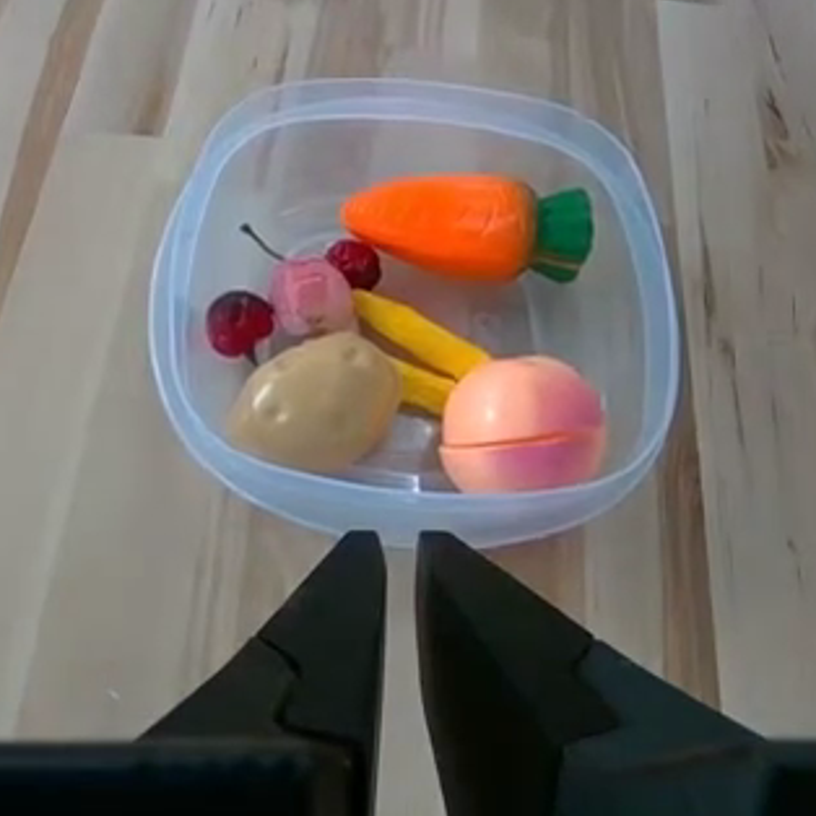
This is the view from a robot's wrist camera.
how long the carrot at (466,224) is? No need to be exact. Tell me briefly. My estimate is 4 inches.
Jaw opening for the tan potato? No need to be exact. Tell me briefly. It measures about 2 inches.
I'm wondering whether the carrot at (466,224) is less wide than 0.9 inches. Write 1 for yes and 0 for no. 0
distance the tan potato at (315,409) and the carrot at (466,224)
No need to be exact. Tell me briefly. It comes to 4 inches.
